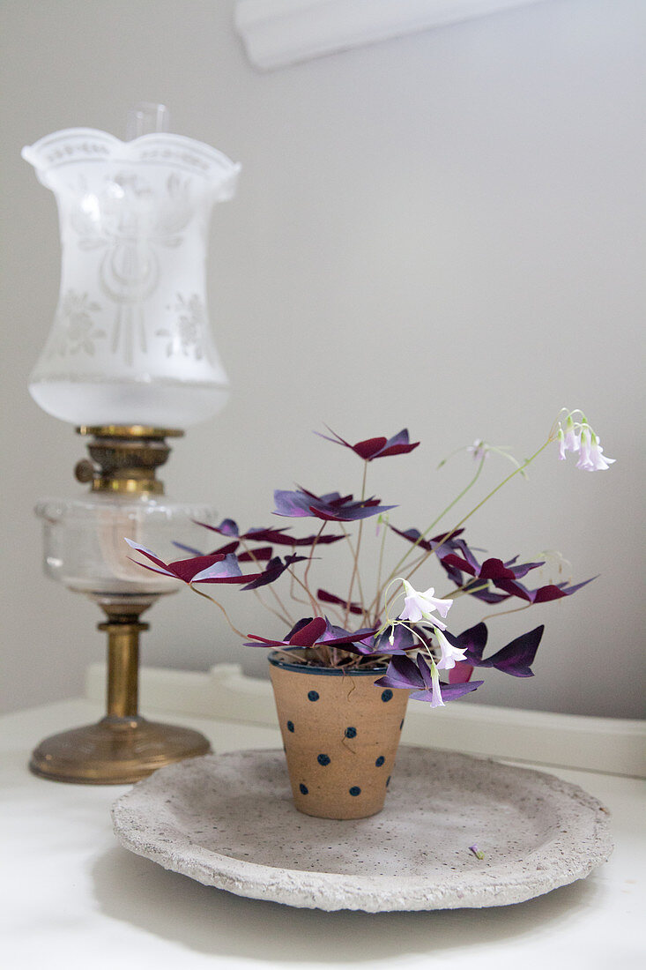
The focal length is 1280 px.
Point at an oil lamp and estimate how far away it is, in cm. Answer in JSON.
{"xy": [124, 396], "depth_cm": 105.8}
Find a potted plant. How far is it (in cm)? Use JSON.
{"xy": [374, 627], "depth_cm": 93.4}
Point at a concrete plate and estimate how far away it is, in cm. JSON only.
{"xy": [373, 852], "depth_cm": 82.6}
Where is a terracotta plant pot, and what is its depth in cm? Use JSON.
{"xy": [337, 736], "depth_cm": 86.4}
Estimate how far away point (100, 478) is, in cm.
109.2
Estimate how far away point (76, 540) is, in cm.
107.0
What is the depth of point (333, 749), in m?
0.867
